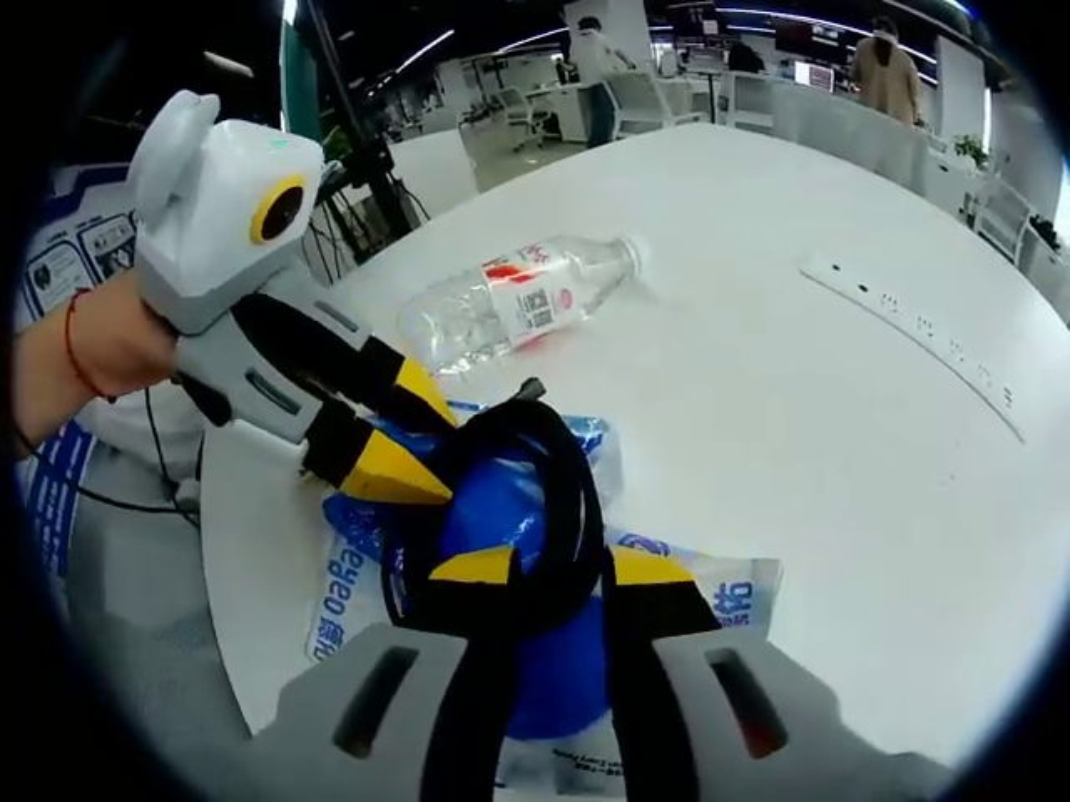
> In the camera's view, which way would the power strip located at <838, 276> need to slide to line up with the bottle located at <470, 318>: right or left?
left
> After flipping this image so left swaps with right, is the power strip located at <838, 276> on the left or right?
left
